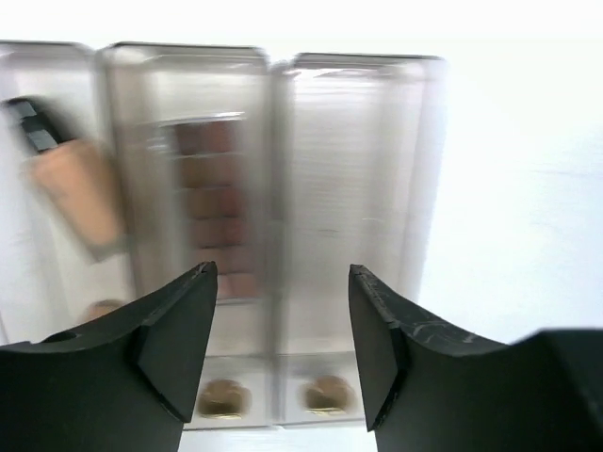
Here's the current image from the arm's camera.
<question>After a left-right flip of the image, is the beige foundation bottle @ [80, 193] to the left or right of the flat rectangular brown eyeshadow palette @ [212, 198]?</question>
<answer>right</answer>
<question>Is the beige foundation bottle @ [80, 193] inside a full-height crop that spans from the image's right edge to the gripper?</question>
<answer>no</answer>
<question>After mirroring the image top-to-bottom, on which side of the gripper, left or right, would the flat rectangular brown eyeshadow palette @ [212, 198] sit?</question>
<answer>left</answer>
